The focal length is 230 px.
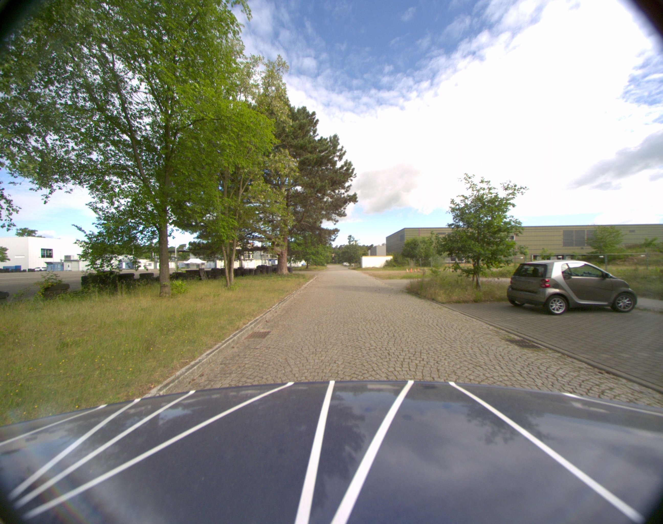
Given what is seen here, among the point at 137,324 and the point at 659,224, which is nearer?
the point at 137,324

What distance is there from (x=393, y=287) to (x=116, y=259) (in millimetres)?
14328

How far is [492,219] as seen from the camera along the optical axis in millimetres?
10424

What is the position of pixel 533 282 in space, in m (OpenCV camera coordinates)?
(6.04, 0.52, 7.01)

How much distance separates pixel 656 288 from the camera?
945 cm

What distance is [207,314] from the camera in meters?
6.57

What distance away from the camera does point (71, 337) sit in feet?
13.9

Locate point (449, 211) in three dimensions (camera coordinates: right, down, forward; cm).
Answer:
(588, -265, 1175)

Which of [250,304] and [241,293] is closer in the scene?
[250,304]

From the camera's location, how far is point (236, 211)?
11375mm

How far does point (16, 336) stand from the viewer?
4215mm

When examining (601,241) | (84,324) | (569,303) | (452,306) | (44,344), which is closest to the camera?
(44,344)

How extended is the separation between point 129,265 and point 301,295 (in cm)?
762

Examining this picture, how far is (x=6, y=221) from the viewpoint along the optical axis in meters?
5.70

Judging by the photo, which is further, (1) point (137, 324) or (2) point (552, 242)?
(2) point (552, 242)

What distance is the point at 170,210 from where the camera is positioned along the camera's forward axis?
8.48 m

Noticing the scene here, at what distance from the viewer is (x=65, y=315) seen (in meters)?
6.25

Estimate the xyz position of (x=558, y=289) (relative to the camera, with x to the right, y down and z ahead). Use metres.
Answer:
(6.38, 0.71, 6.57)

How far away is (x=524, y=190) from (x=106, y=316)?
14937 millimetres

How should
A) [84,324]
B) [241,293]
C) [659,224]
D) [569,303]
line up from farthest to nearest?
[659,224] > [241,293] > [569,303] > [84,324]

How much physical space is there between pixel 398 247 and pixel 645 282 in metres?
57.8

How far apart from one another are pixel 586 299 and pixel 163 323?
11268 millimetres

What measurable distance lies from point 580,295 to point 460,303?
324 centimetres
